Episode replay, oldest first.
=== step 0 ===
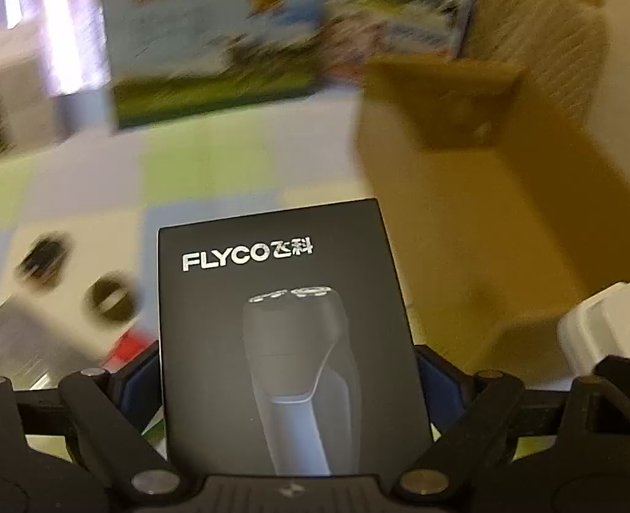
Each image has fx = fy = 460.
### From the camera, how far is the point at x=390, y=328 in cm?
13.5

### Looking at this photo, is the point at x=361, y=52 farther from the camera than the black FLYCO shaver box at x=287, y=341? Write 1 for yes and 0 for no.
1

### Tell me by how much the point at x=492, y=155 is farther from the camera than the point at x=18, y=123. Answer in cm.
13.0

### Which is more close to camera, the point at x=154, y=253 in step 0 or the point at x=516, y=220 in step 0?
point at x=154, y=253 in step 0

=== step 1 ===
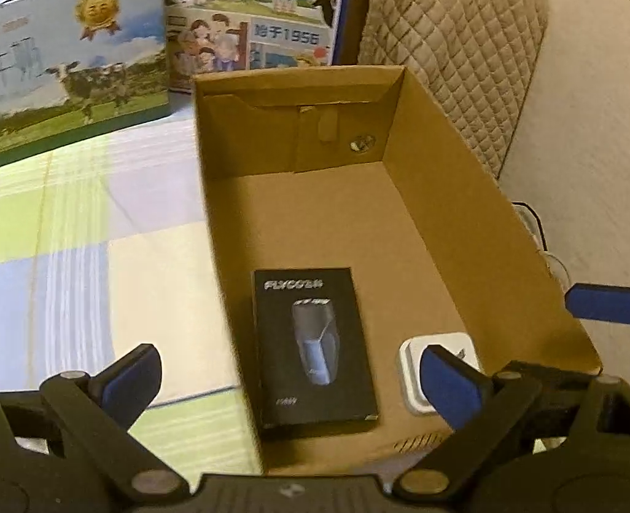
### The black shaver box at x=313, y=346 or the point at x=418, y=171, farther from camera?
point at x=418, y=171

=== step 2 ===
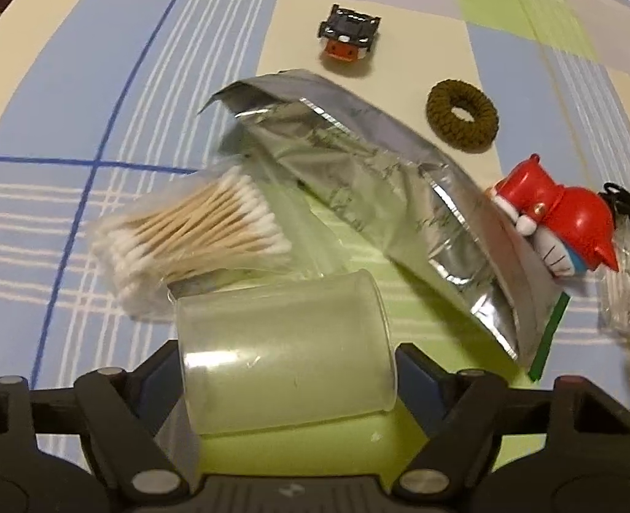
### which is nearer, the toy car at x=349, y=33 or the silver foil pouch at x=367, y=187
silver foil pouch

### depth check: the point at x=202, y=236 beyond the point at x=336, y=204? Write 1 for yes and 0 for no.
0

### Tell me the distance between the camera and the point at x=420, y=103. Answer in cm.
25.8

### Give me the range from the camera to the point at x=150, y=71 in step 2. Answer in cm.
24.0

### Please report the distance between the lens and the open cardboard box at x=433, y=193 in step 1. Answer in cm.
42.4

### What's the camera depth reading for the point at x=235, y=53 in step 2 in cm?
25.5

